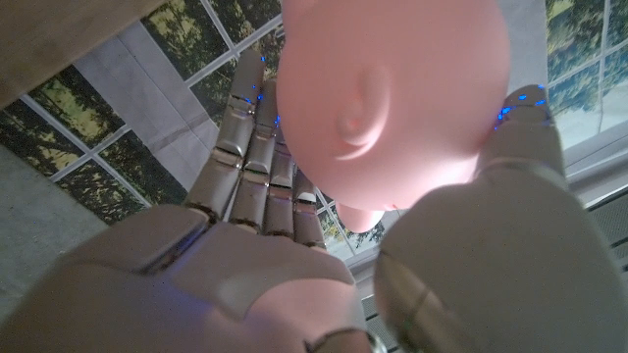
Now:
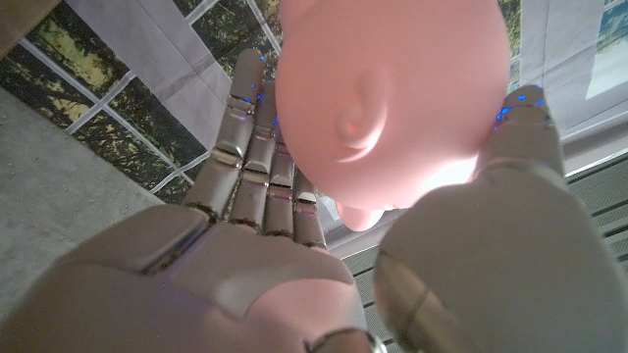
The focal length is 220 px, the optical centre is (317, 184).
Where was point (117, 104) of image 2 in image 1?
[107, 154]
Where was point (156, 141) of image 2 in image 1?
[142, 190]
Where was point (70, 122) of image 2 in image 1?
[55, 170]
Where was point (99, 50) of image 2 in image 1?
[98, 106]
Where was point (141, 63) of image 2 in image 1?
[138, 118]
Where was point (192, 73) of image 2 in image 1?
[186, 127]
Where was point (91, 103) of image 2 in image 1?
[81, 153]
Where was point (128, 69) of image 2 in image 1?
[123, 123]
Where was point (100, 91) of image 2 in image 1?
[92, 142]
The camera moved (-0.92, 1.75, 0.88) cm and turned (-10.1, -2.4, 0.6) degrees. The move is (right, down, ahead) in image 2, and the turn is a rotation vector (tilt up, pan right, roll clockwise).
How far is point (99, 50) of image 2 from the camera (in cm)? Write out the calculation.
In image 1: (98, 106)
Lens distortion: small, but non-square pixels can throw off triangulation
Depth by eye: about 41.3 cm
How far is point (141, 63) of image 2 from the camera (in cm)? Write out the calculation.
In image 1: (138, 118)
Lens distortion: small, but non-square pixels can throw off triangulation
Depth by eye: about 42.9 cm
